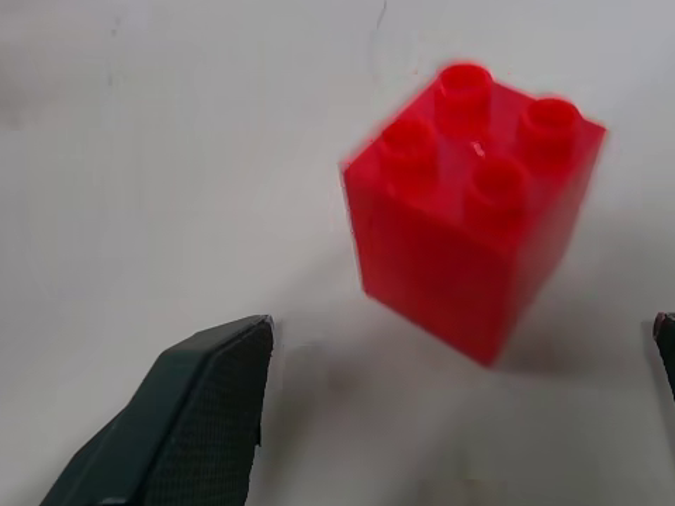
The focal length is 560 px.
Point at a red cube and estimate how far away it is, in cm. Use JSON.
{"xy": [470, 228], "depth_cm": 8.0}
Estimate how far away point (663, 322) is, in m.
0.10
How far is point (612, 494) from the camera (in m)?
0.09
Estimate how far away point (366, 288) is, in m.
0.11
